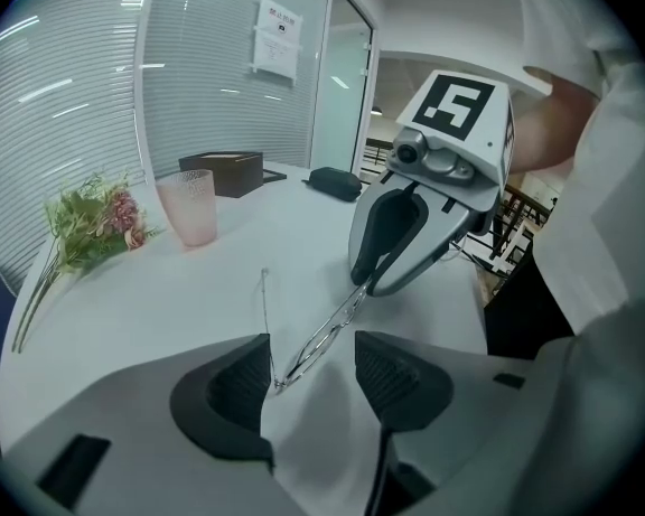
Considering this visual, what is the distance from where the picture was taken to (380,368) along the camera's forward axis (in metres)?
0.072

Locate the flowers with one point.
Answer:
(87, 218)

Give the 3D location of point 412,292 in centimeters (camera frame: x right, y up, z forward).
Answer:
(11.4, -4.4, 20.0)

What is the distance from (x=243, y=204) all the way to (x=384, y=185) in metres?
0.302

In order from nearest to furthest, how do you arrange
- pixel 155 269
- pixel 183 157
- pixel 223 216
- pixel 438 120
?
pixel 438 120 < pixel 155 269 < pixel 223 216 < pixel 183 157

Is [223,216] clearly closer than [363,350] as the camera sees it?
No

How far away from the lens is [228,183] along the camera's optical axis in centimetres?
34.2

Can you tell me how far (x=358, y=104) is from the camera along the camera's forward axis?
5.027 ft

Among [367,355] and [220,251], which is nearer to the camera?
[367,355]

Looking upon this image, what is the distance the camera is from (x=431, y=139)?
0.370ft

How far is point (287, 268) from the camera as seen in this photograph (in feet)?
0.672

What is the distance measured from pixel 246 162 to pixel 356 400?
18.38 inches

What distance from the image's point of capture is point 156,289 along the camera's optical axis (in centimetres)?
14.3

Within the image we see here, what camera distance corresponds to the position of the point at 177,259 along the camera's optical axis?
0.609 ft

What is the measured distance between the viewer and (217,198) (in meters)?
0.354

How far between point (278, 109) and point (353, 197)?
0.894 m

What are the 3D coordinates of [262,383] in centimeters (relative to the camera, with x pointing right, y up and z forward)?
(-3.0, -6.6, 7.4)

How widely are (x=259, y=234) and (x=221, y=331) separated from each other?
0.537 ft
